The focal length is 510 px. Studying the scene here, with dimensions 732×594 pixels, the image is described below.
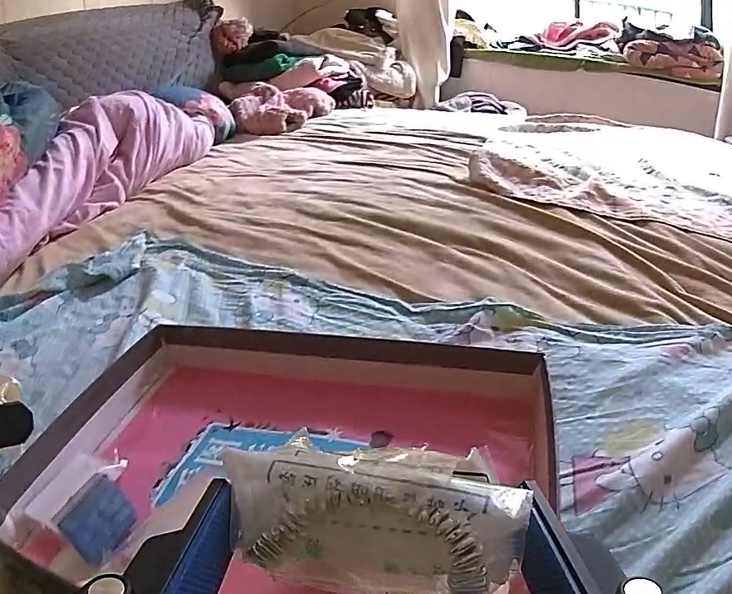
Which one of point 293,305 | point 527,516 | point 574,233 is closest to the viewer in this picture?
point 527,516

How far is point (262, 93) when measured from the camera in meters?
1.678

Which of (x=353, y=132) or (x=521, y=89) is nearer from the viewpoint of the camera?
(x=353, y=132)

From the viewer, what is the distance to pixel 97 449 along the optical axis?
12.11 inches

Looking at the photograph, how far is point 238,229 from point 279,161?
0.466 metres

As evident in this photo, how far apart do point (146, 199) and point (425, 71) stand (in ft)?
6.045

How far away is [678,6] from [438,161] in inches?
111.27

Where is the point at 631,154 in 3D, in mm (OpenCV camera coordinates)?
(590, -339, 1002)

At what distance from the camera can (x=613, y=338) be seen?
382mm

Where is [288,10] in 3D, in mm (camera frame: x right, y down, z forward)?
(-461, -1748, 2683)

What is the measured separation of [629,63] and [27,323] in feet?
9.221

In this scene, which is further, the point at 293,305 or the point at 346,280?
the point at 346,280

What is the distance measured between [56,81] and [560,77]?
2.360 meters

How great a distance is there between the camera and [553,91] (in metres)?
2.460

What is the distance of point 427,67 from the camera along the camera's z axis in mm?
2350

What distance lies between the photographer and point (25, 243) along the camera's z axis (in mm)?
689

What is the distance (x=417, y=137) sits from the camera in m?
1.251

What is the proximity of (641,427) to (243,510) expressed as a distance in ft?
0.909

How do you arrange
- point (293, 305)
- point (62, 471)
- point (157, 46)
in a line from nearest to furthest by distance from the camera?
point (62, 471) → point (293, 305) → point (157, 46)

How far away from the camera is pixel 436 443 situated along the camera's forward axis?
11.74 inches

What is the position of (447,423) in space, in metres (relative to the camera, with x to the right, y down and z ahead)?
(0.052, 0.080, 0.315)

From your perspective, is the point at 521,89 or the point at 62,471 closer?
the point at 62,471

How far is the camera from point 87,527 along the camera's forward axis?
0.219 m
